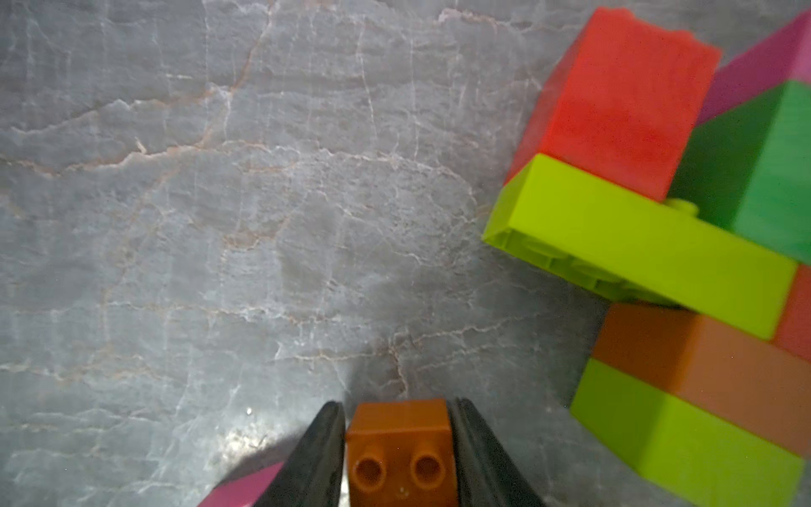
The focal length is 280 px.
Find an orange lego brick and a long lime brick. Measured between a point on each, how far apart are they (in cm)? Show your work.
Orange lego brick: at (401, 465), depth ≈ 8.0 cm
Long lime brick: at (626, 245), depth ≈ 6.9 cm
Gap across the image ≈ 7.9 cm
Depth gap = 8.0 - 6.9 = 1.1 cm
Total distance = sqrt(gap across the image^2 + depth gap^2) = sqrt(7.9^2 + 1.1^2) = 8.0 cm
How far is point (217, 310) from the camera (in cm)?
10.9
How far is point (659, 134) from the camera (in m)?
0.07
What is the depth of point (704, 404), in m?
0.07
